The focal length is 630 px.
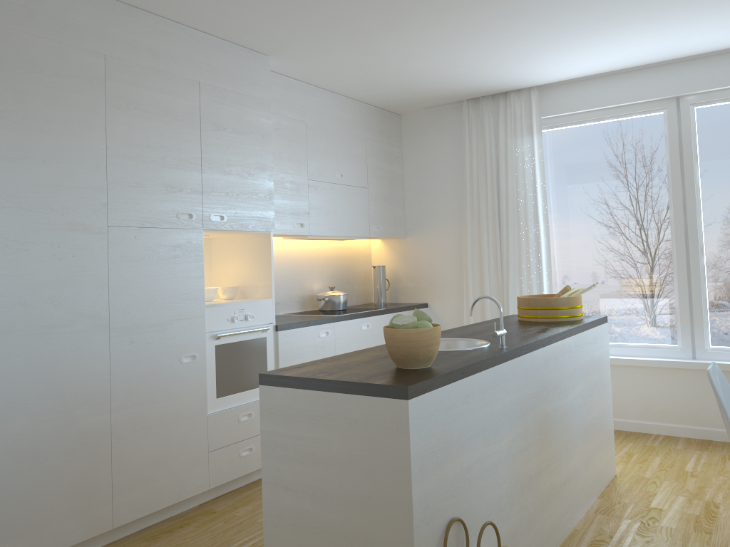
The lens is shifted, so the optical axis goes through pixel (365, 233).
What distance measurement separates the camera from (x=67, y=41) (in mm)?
2963

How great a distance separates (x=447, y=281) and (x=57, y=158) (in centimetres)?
353

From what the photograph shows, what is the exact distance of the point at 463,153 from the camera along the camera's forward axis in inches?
215

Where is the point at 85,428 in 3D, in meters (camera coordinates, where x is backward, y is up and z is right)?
(-2.93, -0.90, -1.29)

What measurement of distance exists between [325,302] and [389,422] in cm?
325

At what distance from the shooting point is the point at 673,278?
15.3 ft

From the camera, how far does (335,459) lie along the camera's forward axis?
6.56ft

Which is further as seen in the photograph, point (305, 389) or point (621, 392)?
point (621, 392)

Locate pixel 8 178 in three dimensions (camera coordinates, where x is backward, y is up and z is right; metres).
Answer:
(-2.70, 0.24, -1.53)

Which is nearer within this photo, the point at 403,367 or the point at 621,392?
the point at 403,367

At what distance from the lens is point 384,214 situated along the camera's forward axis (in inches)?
219

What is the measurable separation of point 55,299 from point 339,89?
283 cm

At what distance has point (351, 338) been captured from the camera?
470 centimetres

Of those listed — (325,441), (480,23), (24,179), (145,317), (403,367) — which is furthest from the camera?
(480,23)

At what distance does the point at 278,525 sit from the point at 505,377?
3.30 feet

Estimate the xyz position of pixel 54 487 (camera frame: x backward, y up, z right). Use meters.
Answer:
(-2.79, -1.12, -1.37)

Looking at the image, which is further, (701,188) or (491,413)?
(701,188)

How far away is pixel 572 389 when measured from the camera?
317cm

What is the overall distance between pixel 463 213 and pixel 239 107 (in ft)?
7.66

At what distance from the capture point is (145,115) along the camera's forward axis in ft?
10.8

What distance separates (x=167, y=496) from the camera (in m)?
3.28

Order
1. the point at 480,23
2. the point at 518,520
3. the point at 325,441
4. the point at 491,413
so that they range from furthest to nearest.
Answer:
the point at 480,23 → the point at 518,520 → the point at 491,413 → the point at 325,441

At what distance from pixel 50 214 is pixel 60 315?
1.51 feet
